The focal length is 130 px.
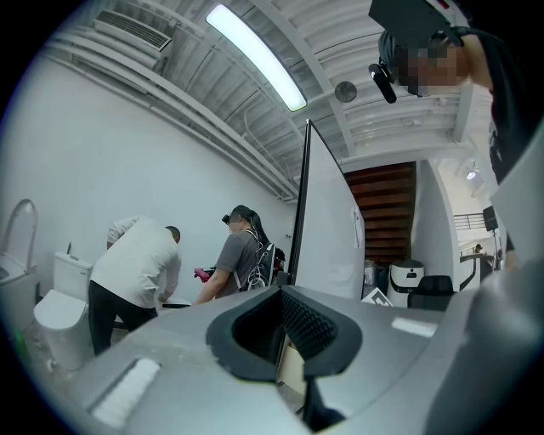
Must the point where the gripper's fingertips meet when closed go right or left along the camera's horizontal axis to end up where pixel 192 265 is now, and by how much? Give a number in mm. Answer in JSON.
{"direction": "left", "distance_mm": 968}

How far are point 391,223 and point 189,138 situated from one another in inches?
140.59

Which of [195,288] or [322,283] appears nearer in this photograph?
[322,283]

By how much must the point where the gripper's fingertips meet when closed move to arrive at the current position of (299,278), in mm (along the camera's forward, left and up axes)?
(166, -51, -83)

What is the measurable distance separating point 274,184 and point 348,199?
1.89 metres

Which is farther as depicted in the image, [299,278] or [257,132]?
[257,132]

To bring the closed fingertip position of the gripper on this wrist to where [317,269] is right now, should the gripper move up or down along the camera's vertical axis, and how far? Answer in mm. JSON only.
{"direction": "down", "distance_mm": 91}

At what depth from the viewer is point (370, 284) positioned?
1615 millimetres

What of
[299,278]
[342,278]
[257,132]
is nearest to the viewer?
[299,278]

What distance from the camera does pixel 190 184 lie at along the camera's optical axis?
4.676 feet

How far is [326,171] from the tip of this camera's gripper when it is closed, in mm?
486

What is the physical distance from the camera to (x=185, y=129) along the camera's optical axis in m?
1.38

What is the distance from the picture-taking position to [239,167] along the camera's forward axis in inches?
79.76

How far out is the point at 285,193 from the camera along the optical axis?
2.60m

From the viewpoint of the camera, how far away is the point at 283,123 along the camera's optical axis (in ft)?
4.83

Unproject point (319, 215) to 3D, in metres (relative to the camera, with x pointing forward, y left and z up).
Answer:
(0.375, -0.137, 0.011)

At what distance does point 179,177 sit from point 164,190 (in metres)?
0.25

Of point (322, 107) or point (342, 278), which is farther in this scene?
point (322, 107)

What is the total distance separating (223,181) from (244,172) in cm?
47.2

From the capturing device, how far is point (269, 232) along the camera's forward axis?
7.623ft

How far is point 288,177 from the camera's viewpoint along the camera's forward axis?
2.38m

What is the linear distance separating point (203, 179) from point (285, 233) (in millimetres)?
1823

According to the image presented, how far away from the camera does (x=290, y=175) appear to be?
2353mm

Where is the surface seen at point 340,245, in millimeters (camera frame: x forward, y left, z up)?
(509, -285, -117)

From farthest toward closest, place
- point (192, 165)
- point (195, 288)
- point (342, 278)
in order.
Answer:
point (192, 165) > point (195, 288) > point (342, 278)

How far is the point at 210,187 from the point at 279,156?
3.925 feet

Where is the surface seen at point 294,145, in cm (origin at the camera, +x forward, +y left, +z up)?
(176.2, -30.9, 110.3)
